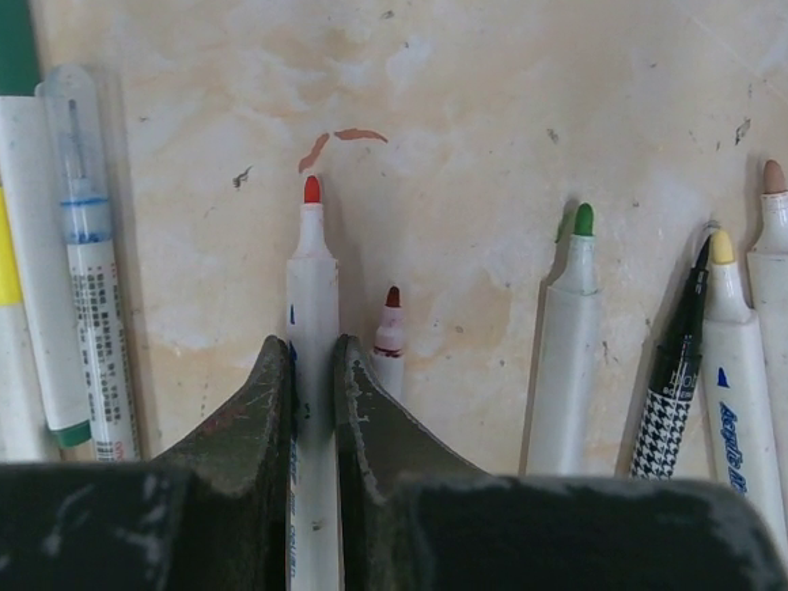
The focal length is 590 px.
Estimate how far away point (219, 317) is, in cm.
15.7
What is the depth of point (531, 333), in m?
0.15
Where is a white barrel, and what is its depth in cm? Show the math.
Position in the image: (16, 112)
Edges: (14, 97), (73, 426)
Size in pixels = √((73 − 14)² + (426 − 97)²) = 334 px
Real size ≈ 8.6 cm
Depth = focal length × real size / size in pixels = 590 × 8.6 / 334 = 15.2 cm
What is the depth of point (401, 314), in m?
0.15
